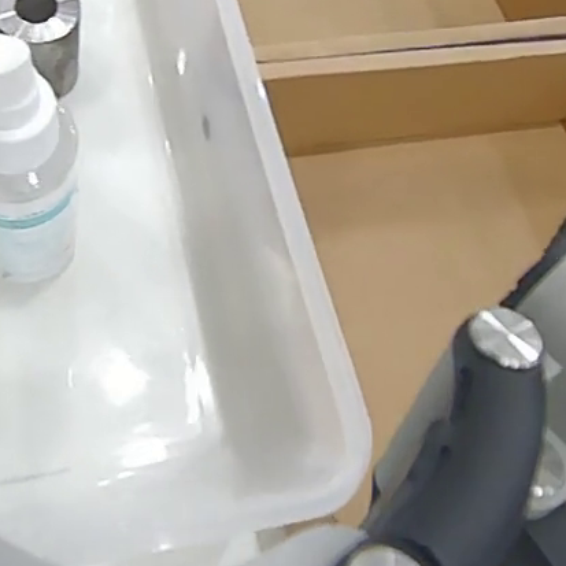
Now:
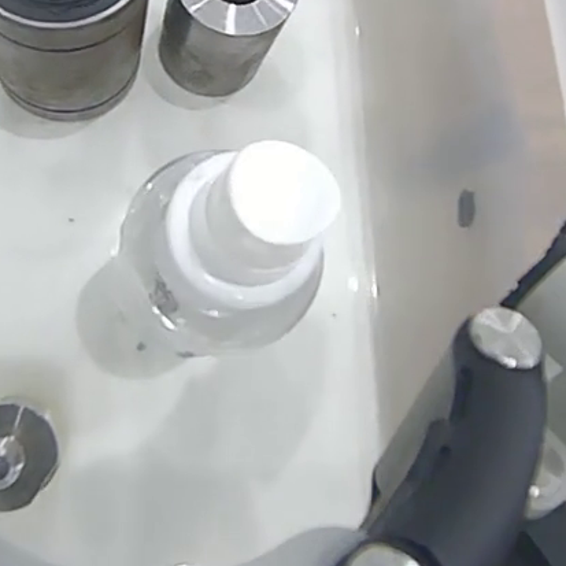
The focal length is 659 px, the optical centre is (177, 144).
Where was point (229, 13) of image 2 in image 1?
[33, 29]
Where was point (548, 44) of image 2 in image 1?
[213, 2]
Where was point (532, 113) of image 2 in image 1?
[216, 47]
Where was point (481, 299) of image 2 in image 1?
[221, 180]
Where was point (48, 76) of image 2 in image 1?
out of view
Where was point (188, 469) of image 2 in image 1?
[54, 365]
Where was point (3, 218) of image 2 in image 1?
out of view
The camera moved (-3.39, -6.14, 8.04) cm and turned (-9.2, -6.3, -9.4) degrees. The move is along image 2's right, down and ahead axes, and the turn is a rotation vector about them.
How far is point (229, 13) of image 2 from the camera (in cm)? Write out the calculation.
Match in image 1: (33, 29)
Lens distortion: small
With the camera's turn undone = (33, 29) rotated by (9.2, 6.3, 9.4) degrees = (133, -98)
Disparity in y = -98 - 13 = -111 px
Pixels from centre = -98 - 144 = -242 px
Depth = (focal length * move down - pixels from centre * move ahead) / disparity = (659 * (-6.14) - (-242) * 8.04) / (-111) = (-4046.26 - (-1945.68)) / (-111) = -2100.58 / (-111) = 18.9 cm
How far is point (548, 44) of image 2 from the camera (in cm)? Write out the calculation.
Match in image 1: (213, 2)
Lens distortion: too large to triangulate
Depth by eye ≈ 14.5 cm
